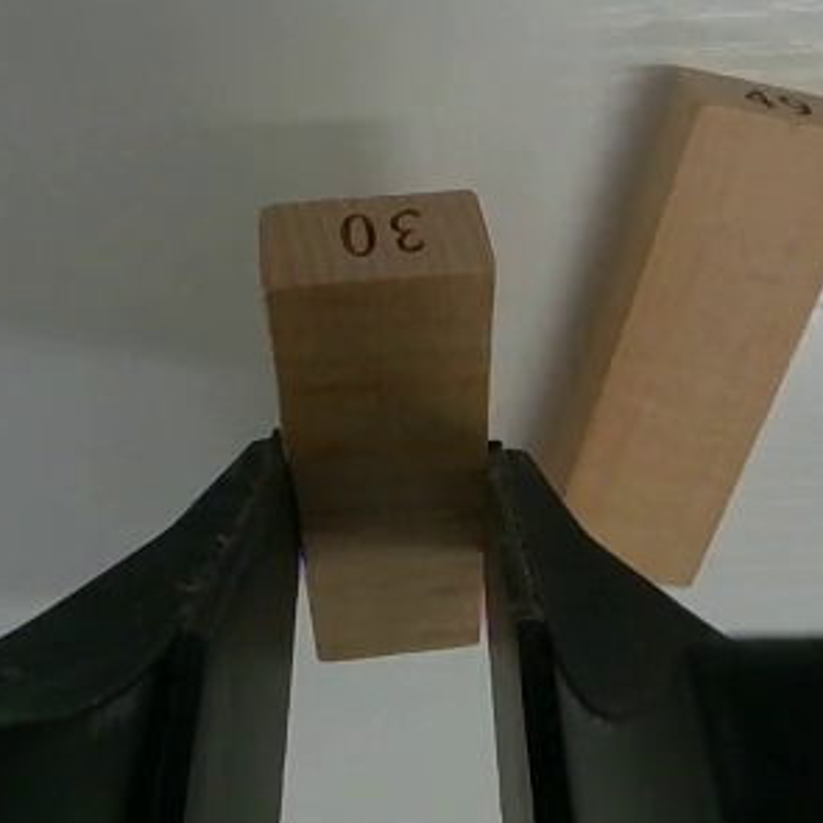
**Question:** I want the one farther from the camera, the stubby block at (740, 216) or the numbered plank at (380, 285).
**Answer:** stubby block

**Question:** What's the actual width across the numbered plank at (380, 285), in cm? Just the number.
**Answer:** 2.4

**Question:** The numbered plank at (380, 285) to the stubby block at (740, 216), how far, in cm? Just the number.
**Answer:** 5.2

